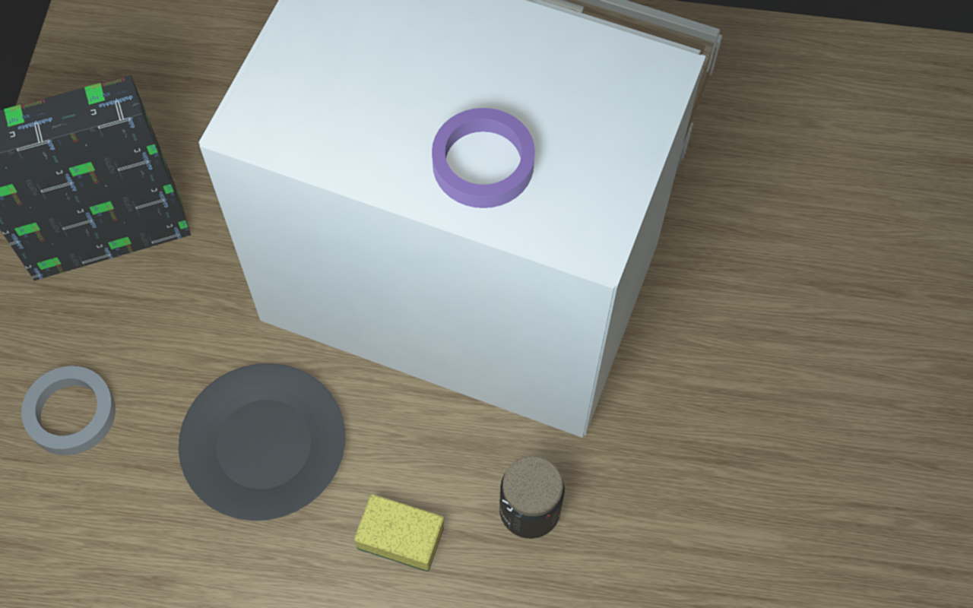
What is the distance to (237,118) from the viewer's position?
54.16 inches

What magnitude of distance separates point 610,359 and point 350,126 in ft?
1.51

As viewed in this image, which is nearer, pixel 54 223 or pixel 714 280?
pixel 54 223

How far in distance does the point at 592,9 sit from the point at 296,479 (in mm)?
684

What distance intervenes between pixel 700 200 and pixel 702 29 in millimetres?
268

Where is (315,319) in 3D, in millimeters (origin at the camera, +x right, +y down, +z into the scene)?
(-212, 19, 1666)

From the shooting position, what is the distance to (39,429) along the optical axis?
1.65 meters

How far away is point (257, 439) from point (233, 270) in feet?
0.79

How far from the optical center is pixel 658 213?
1.57 m

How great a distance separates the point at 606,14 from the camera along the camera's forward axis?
5.469 ft

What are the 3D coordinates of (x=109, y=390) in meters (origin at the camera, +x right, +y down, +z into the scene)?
(-0.470, 0.107, 1.676)

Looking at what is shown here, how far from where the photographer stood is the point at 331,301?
1.59 m

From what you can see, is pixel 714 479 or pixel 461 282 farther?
pixel 714 479

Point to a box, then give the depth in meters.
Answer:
(84, 179), 1.606 meters

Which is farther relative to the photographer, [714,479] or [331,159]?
[714,479]

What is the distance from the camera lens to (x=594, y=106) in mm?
1385

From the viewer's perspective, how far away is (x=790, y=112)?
1886mm

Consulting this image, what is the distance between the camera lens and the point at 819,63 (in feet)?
6.30
